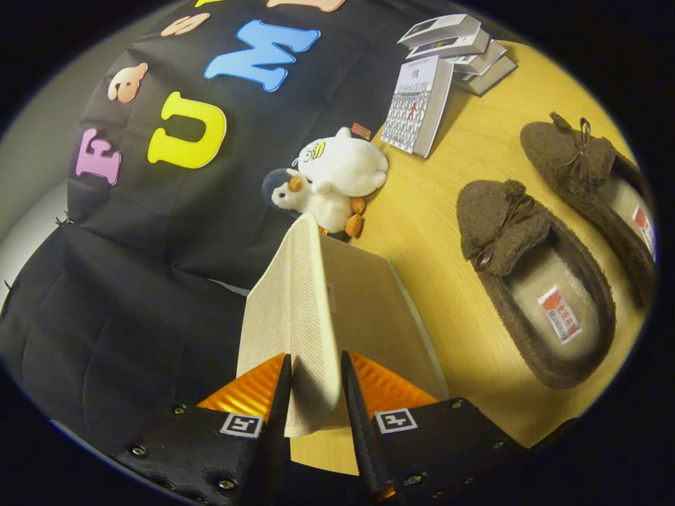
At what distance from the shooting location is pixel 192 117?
1.608 ft

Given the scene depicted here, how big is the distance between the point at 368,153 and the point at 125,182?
0.845m

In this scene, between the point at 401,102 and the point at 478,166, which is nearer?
the point at 478,166

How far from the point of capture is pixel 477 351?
206 millimetres

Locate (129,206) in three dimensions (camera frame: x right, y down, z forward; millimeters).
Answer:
(-785, -214, 589)

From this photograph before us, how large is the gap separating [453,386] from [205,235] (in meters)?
0.887

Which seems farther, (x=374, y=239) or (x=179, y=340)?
(x=179, y=340)

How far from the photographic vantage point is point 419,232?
35.1 cm

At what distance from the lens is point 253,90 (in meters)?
0.486

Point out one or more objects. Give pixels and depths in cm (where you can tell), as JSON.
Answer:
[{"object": "lid", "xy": [296, 310]}, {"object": "box", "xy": [382, 318], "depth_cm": 23.8}]

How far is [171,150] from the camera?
1.761 ft

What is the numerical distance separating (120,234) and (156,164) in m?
0.398

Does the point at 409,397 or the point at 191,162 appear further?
the point at 191,162

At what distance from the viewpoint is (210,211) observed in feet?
2.338

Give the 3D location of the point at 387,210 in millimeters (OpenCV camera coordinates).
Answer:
(98, -93, 435)

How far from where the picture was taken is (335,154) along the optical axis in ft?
1.393

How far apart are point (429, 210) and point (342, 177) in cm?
18.7

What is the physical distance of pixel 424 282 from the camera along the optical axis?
315 millimetres
